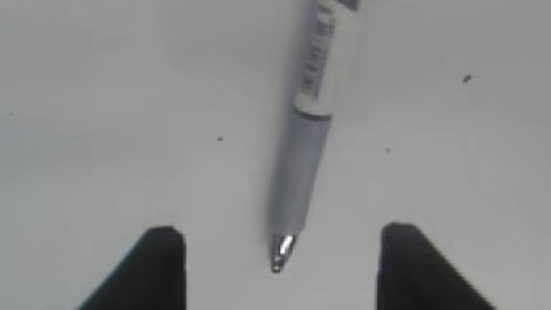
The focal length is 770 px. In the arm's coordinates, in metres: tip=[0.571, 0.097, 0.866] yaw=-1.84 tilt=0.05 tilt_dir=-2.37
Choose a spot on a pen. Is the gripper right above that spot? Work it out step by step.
Pen: pixel (338, 35)
Spot straight below the gripper: (264, 54)
Error right in the picture ≈ 0.019 m
Error up in the picture ≈ 0.008 m
Picture right, in the arm's axes = (cos(yaw), sin(yaw)) = (cos(-1.84), sin(-1.84)) = (-0.266, -0.964)
Picture up, in the arm's axes = (-sin(yaw), cos(yaw)) = (0.964, -0.266)
Move = error right * picture right + error up * picture up = 0.019 * (-0.266, -0.964) + 0.008 * (0.964, -0.266) = (0.003, -0.020) m
New position = tip + move = (0.571, 0.097) + (0.003, -0.020) = (0.574, 0.077) m
Length of the move = sqrt(0.003^2 + (-0.020)^2) = 0.02022 m
Lined up (within 0.02 m)? 0.02022 >= 0.02, so no
